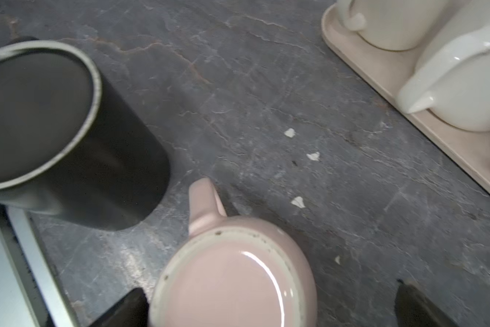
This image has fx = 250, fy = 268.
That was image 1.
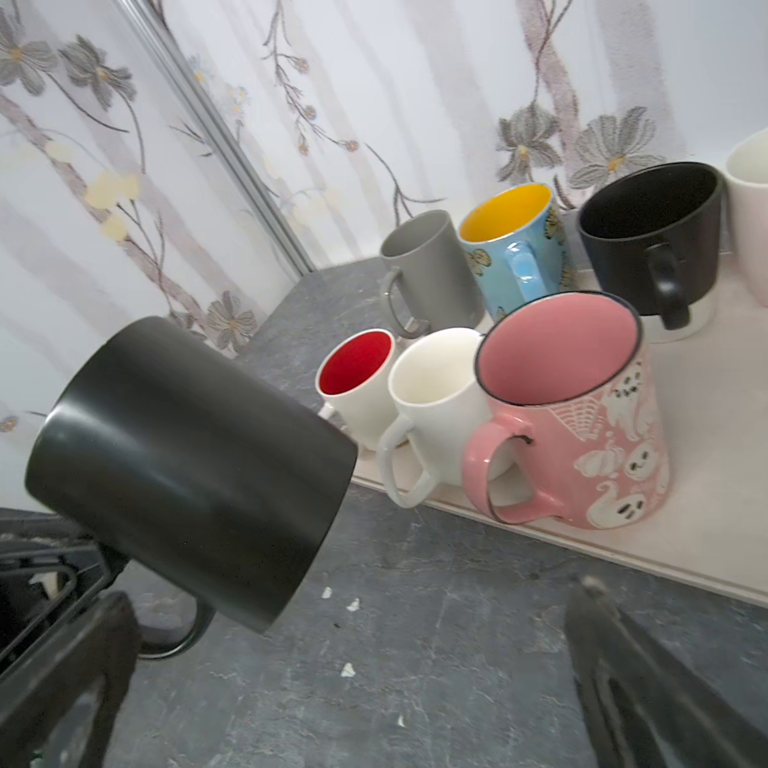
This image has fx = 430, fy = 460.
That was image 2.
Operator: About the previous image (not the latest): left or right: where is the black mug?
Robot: left
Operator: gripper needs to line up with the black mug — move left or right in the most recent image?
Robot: right
